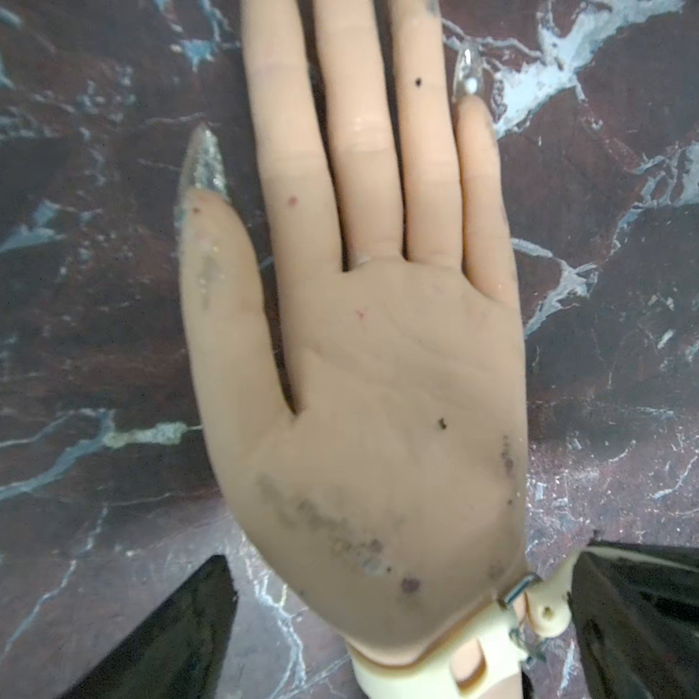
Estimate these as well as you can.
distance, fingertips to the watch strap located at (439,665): 25 millimetres
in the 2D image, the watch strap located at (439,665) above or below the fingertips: below
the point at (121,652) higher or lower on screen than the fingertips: lower
